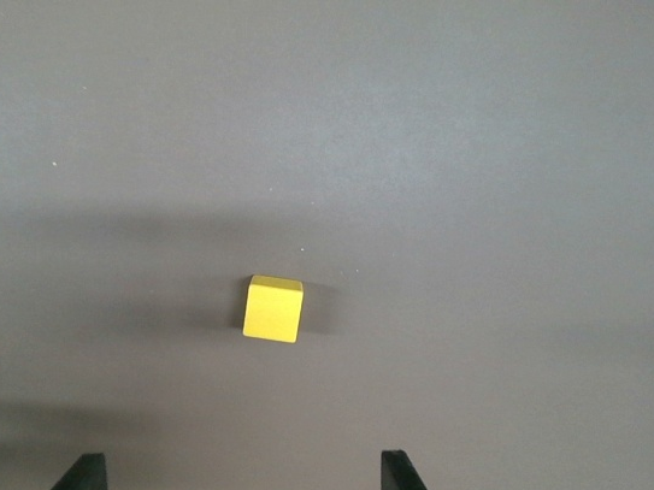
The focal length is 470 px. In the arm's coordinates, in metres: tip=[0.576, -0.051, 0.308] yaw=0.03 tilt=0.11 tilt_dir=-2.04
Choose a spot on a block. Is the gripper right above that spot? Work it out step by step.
Block: at (272, 308)
Where the gripper would land: (275, 295)
Error right in the picture: about -0.002 m
Error up in the picture: about -0.013 m
Picture right, in the arm's axes = (cos(yaw), sin(yaw)) = (cos(0.03), sin(0.03)) = (1.000, 0.030)
Picture up, in the arm's axes = (-sin(yaw), cos(yaw)) = (-0.030, 1.000)
Move = error right * picture right + error up * picture up = -0.002 * (1.000, 0.030) + (-0.013) * (-0.030, 1.000) = (-0.002, -0.013) m
Goal = tip + move = (0.576, -0.051) + (-0.002, -0.013) = (0.574, -0.064) m
Length of the move = sqrt((-0.002)^2 + (-0.013)^2) = 0.013 m
Lined up (within 0.02 m)? 0.013 < 0.02, so yes
